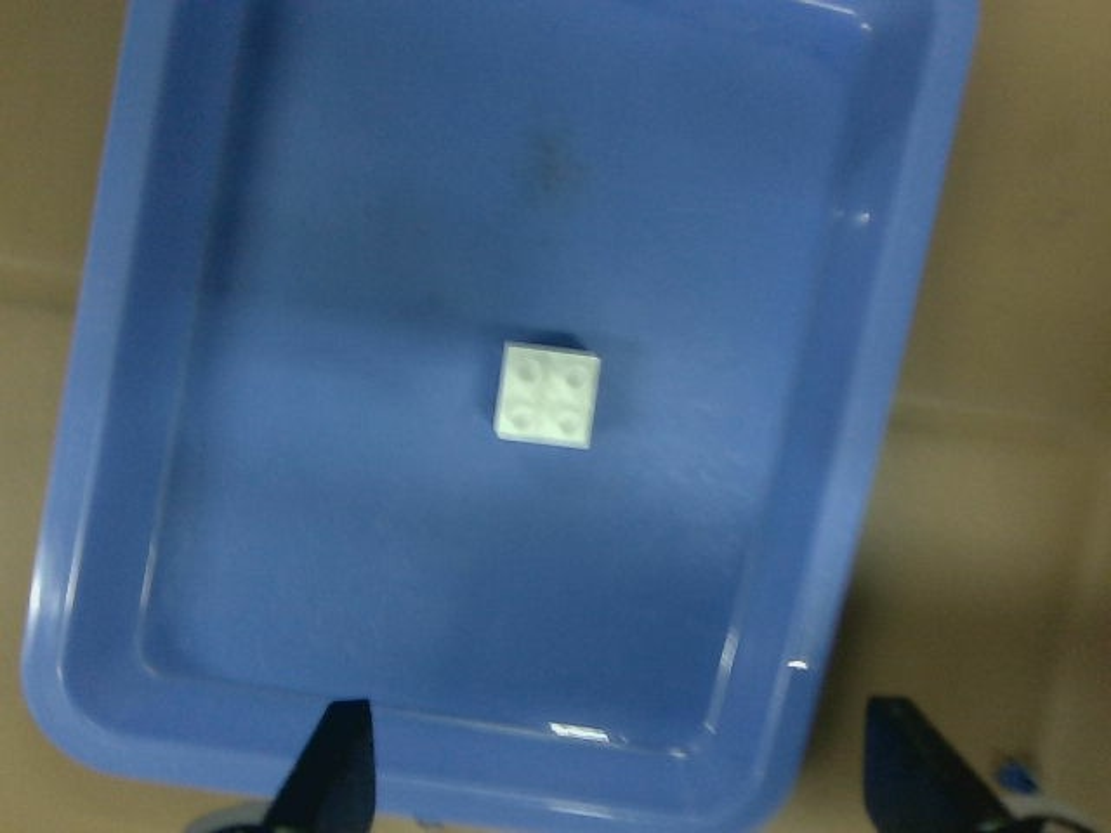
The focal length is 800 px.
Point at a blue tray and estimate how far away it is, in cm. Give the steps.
Location: (360, 195)
Edge pixels: (81, 310), (879, 443)
Span in pixels = √((879 - 81)² + (443 - 310)²) = 809 px
Physical span ≈ 26.4 cm
Distance from the camera = focal length · physical span / span in pixels = 800 · 26.4 / 809 = 26.1 cm
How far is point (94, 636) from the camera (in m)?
0.27
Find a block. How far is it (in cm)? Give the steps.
Location: (549, 382)
Edge pixels: (498, 389), (594, 402)
Span in pixels = √((594 - 498)² + (402 - 389)²) = 97 px
Physical span ≈ 3.3 cm
Distance from the camera = focal length · physical span / span in pixels = 800 · 3.3 / 97 = 27.2 cm
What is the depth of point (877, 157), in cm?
28.1
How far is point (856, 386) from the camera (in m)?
0.27
